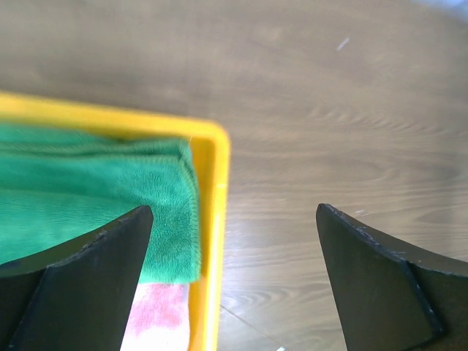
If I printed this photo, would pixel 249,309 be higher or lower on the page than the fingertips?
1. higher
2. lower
2
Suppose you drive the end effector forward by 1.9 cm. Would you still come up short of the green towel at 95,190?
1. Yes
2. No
1
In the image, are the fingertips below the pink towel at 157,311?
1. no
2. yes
1
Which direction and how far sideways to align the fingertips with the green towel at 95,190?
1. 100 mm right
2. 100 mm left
2
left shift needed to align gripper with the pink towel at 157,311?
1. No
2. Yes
2
